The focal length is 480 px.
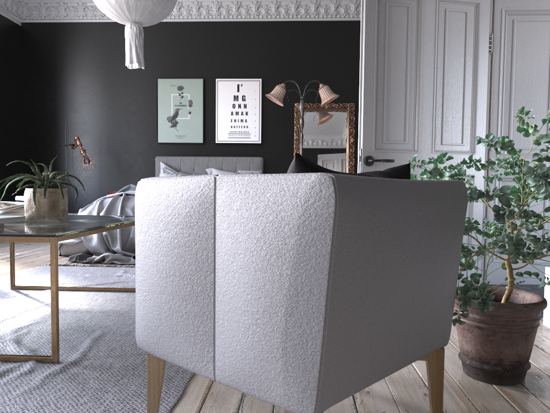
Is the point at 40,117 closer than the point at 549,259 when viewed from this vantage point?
No

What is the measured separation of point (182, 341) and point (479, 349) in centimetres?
123

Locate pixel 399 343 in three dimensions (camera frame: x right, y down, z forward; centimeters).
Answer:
(33, 34, 127)

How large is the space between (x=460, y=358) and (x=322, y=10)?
6.91 meters

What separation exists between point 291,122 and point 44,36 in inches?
174

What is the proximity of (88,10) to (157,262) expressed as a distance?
7888mm

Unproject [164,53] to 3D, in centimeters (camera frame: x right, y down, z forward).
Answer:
(-184, -270, 791)

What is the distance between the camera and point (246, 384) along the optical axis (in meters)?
1.19

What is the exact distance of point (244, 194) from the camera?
1.16 metres

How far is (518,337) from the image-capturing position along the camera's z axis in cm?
185

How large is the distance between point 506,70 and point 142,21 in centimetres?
312

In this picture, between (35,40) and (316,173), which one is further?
(35,40)

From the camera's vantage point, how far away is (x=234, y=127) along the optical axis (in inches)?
310

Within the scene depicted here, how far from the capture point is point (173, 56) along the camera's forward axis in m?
7.92

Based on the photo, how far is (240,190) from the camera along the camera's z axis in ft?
3.86

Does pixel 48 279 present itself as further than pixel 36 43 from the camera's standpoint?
No

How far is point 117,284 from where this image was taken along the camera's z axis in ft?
12.4

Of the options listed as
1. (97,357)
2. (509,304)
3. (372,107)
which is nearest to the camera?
(509,304)

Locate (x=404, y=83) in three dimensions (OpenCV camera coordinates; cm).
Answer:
(98, -101, 363)

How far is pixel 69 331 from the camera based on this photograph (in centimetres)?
252

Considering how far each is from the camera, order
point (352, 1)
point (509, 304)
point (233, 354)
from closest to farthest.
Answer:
point (233, 354)
point (509, 304)
point (352, 1)

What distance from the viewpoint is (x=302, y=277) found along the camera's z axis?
106 centimetres

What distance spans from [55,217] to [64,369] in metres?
1.07
